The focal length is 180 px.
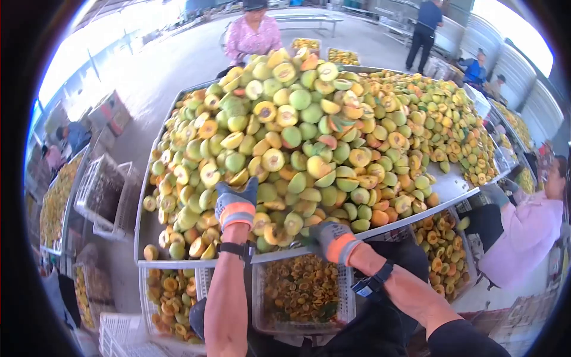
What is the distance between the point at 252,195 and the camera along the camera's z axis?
1.355 feet

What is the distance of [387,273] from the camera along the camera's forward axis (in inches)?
12.47

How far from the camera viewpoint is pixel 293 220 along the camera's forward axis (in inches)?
19.61

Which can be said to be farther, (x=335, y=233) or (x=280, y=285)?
(x=280, y=285)

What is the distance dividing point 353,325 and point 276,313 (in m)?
0.384

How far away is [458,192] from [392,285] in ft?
2.163

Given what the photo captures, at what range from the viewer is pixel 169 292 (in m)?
0.504

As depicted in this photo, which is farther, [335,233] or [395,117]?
[395,117]

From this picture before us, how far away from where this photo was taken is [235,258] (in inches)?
12.66

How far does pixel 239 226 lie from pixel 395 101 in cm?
69.9

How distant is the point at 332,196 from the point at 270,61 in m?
0.430

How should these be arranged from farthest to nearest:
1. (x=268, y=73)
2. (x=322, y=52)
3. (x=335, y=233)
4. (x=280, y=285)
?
1. (x=322, y=52)
2. (x=280, y=285)
3. (x=268, y=73)
4. (x=335, y=233)

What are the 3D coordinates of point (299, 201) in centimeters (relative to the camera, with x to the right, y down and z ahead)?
(-0.9, 4.9, 53.1)

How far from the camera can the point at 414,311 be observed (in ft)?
0.856

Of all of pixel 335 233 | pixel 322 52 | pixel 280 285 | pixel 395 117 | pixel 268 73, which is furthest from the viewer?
pixel 322 52

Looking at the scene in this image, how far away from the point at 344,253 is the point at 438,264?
58.7 cm

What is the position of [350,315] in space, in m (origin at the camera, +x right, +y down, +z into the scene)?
(0.170, 0.468, 0.513)

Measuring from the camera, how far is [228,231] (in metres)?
0.355

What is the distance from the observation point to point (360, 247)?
1.213 feet

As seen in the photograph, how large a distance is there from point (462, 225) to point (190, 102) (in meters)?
1.321

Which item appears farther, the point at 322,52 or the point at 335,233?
the point at 322,52

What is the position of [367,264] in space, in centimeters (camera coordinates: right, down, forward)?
(13.7, 17.1, 34.5)

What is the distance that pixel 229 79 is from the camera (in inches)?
20.20
